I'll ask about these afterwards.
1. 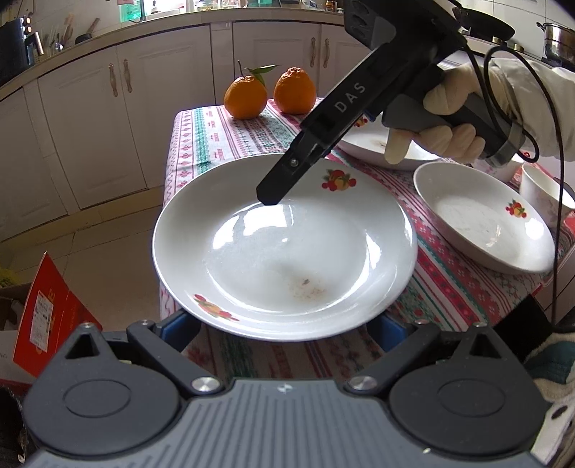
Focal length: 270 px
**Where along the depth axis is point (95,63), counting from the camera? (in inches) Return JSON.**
{"estimate_in": 25.4}

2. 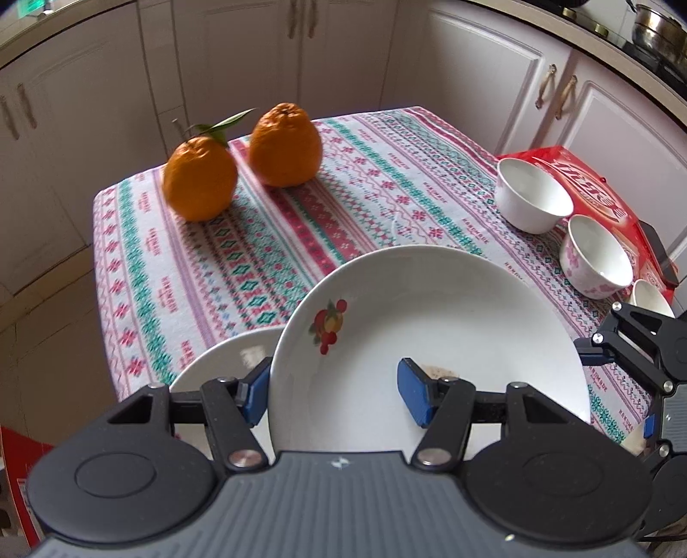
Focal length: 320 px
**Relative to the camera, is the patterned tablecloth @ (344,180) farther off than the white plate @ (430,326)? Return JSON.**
{"estimate": true}

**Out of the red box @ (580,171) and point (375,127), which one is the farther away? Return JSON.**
{"estimate": "red box @ (580,171)"}

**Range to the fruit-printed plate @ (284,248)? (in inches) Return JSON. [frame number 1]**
{"estimate_in": 7.3}

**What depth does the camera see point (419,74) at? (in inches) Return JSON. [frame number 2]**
{"estimate_in": 35.9}

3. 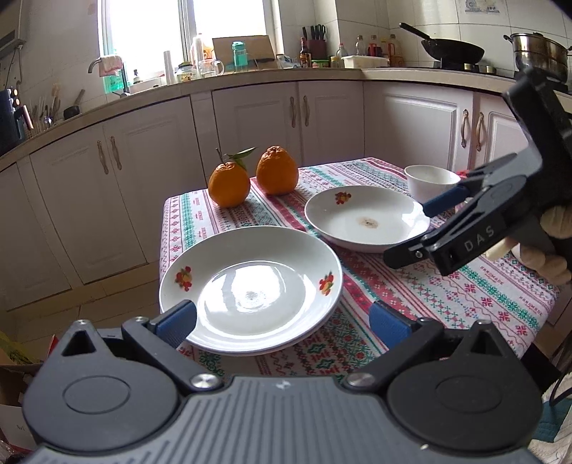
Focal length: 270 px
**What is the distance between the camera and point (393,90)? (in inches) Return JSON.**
{"estimate_in": 38.6}

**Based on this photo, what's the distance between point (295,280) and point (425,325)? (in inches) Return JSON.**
{"estimate_in": 8.0}

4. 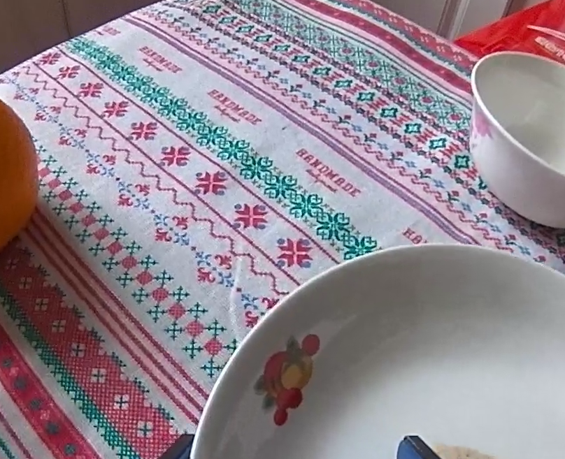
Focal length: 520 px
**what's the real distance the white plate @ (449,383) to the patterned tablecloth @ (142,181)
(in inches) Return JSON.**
{"estimate_in": 6.7}

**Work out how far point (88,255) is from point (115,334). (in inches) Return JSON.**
{"estimate_in": 1.7}

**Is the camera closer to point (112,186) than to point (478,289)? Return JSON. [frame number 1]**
{"estimate": false}

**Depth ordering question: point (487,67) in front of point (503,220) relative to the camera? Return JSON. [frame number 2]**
{"estimate": false}

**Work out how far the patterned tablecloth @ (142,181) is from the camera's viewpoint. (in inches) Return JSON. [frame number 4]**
{"estimate_in": 9.9}

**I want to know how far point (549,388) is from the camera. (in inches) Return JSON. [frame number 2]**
{"estimate_in": 5.9}

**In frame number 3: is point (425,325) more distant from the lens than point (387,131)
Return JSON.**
{"estimate": false}

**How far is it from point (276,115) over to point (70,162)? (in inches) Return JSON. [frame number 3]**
{"estimate_in": 35.6}

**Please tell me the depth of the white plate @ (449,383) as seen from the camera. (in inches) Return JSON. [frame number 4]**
{"estimate_in": 6.5}

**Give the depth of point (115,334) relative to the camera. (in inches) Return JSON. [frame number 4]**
{"estimate_in": 7.9}

